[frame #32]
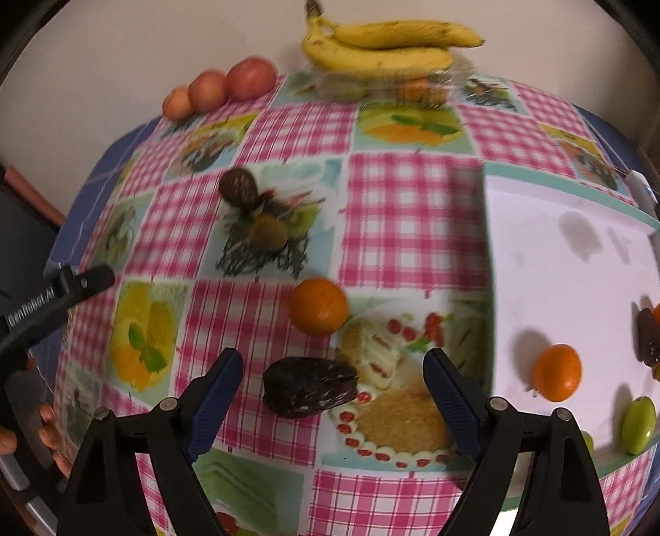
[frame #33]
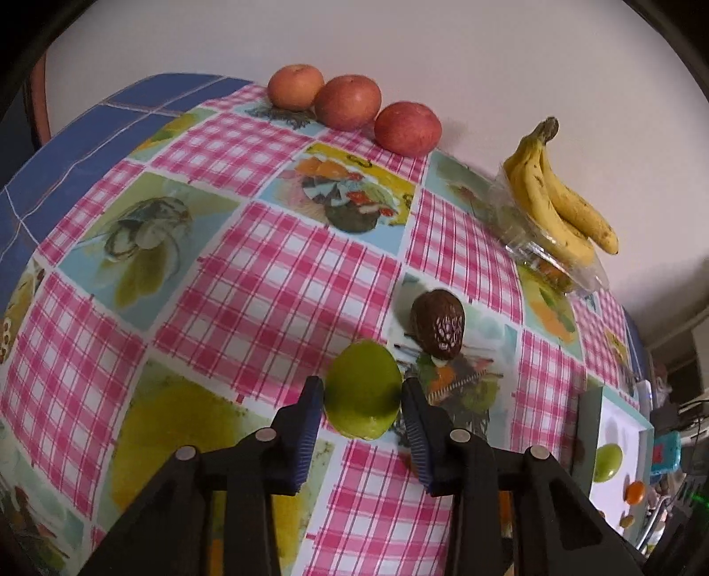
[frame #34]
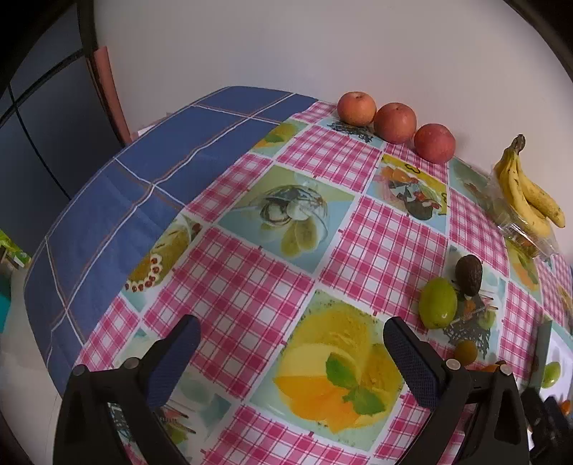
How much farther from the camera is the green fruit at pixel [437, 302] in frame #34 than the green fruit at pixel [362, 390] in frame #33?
3.9 cm
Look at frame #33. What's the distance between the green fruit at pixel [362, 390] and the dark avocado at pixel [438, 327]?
approximately 6.5 cm
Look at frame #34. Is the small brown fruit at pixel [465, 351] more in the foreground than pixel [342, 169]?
yes
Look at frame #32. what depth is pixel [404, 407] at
approximately 13.5 cm
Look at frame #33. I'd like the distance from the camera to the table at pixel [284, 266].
approximately 16.7 cm
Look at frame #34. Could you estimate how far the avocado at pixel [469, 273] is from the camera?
approximately 17.2 cm
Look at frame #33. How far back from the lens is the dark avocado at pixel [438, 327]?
approximately 15.5 cm
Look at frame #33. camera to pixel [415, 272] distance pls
approximately 19.6 cm
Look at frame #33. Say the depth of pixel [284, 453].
approximately 7.0 cm
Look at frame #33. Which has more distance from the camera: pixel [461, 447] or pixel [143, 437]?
pixel [143, 437]
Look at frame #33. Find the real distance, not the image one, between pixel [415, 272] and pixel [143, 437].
approximately 20.6 cm
